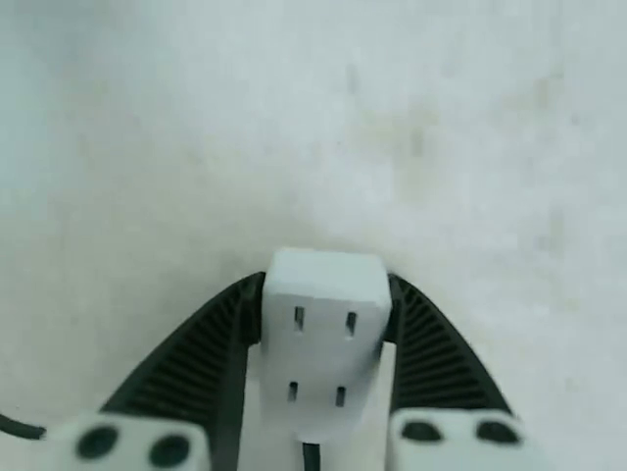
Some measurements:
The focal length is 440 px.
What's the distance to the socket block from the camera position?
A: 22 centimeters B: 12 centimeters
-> B
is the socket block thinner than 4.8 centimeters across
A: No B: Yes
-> B
